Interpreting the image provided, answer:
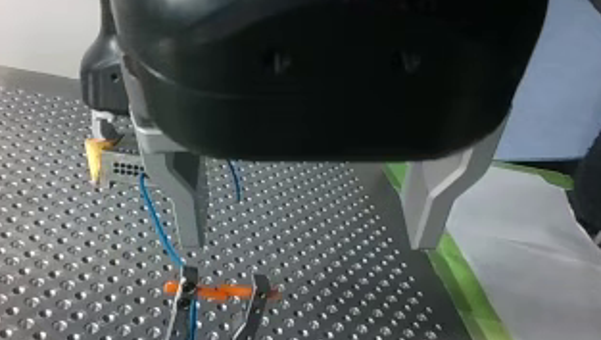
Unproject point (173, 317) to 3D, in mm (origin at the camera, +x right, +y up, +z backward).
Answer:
(-43, -50, -192)

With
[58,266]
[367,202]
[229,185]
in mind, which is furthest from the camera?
[367,202]

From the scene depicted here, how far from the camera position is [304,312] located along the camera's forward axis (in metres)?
0.447

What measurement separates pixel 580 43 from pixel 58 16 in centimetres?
84.7

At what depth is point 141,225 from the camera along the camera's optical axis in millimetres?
485

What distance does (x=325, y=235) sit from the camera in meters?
0.556

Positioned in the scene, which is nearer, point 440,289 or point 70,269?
point 70,269

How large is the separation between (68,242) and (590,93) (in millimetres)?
867

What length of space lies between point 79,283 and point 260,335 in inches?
5.27

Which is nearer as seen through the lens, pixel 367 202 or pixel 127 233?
pixel 127 233

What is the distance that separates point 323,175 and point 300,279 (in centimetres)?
20.5

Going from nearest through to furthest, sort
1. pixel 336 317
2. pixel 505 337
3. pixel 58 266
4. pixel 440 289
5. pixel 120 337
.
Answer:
pixel 120 337, pixel 58 266, pixel 336 317, pixel 505 337, pixel 440 289

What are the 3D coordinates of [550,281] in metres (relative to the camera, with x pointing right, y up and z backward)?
(0.254, -0.114, -0.609)

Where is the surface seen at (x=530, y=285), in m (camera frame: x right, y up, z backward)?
(0.229, -0.115, -0.592)

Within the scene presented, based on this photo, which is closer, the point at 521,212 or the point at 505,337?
the point at 505,337

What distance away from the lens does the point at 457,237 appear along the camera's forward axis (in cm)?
63.4

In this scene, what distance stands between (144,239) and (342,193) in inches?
9.72

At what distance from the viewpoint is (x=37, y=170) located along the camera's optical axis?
51.4 centimetres

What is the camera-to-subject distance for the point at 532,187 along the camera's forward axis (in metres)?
0.826

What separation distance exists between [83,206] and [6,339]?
0.527ft

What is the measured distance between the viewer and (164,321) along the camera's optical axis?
39.7 centimetres

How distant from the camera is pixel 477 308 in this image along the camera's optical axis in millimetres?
522

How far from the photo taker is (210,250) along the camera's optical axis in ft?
1.579
